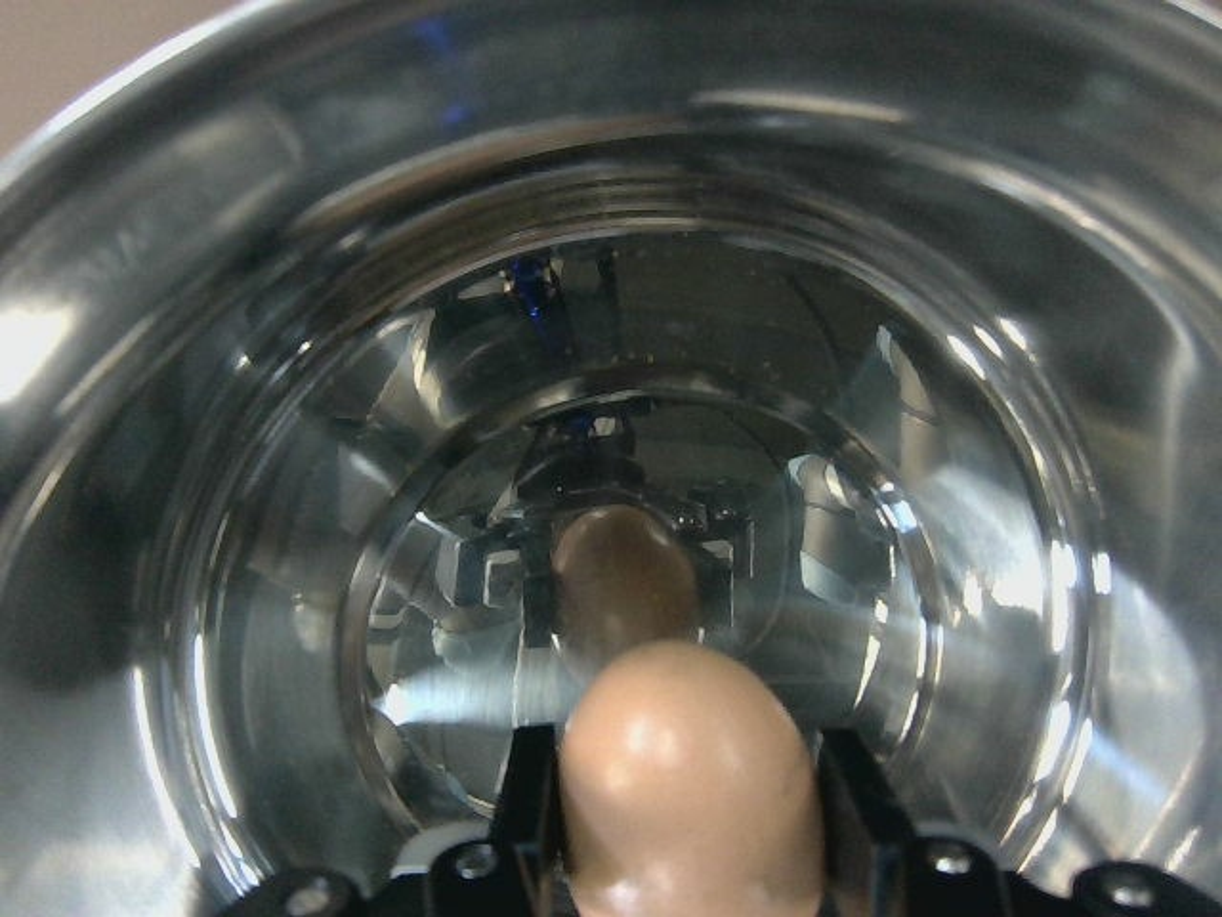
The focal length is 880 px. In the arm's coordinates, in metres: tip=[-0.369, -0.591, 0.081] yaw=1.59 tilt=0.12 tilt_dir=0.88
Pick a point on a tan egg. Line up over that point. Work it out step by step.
Tan egg: at (694, 816)
Going straight down, the gripper lands at: (684, 778)
Offset right in the picture: about -0.004 m
Offset up in the picture: about 0.012 m (measured in the arm's xy plane; from this camera angle, the point appears below the landing spot)
Picture right, in the arm's axes = (cos(yaw), sin(yaw)) = (cos(1.59), sin(1.59)) = (-0.019, 1.000)
Picture up, in the arm's axes = (-sin(yaw), cos(yaw)) = (-1.000, -0.019)
Move = offset right * picture right + offset up * picture up = -0.004 * (-0.019, 1.000) + 0.012 * (-1.000, -0.019) = (-0.012, -0.004) m
New position = tip + move = (-0.369, -0.591) + (-0.012, -0.004) = (-0.381, -0.595) m
Length of the move = sqrt((-0.012)^2 + (-0.004)^2) = 0.013 m
Lined up to begin with (within 0.02 m)? 0.013 < 0.02, so yes
